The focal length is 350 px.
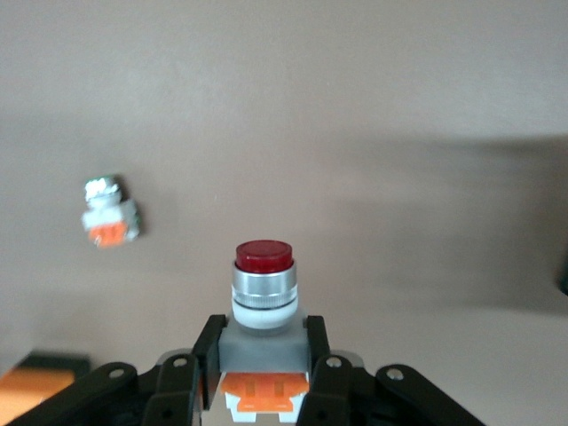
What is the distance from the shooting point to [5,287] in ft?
1.214

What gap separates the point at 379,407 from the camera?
0.343ft

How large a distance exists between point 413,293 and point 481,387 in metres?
0.146

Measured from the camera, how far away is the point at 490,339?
1.198 feet

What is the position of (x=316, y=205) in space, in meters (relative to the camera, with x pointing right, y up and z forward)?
(0.028, 0.011, 0.332)

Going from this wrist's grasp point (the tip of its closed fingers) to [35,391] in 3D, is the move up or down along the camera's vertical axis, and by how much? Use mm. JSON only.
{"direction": "down", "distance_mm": 112}

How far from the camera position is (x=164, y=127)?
1.038 ft

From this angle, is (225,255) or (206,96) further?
(225,255)

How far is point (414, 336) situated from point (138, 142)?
34.3 centimetres

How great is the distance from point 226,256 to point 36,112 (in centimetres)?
22.2

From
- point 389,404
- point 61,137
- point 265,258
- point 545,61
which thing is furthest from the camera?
point 61,137

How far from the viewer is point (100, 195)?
0.315 metres

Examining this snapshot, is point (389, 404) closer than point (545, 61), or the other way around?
point (389, 404)

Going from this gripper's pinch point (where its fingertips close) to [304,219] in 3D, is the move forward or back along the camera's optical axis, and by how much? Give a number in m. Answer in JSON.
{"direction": "forward", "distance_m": 0.172}

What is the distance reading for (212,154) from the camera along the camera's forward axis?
32.2 cm

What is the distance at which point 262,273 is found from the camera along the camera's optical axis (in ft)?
0.437

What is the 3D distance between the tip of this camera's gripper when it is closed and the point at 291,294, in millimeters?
41

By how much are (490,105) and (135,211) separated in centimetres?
34.4

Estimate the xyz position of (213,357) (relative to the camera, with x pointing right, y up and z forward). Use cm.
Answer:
(-2.9, -5.5, 13.4)

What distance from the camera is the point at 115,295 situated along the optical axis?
368 millimetres

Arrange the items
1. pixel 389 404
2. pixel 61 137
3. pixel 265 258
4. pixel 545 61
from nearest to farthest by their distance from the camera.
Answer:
pixel 389 404, pixel 265 258, pixel 545 61, pixel 61 137

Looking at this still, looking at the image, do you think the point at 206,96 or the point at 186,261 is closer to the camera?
the point at 206,96

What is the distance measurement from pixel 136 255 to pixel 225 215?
4.15 inches

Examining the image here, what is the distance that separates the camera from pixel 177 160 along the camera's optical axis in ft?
1.066

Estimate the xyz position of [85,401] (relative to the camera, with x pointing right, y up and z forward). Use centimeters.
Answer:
(-5.6, -5.2, 9.5)

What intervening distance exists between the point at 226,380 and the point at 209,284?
0.742ft

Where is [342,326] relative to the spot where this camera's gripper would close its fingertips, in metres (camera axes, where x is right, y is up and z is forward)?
(0.069, -0.055, 0.203)
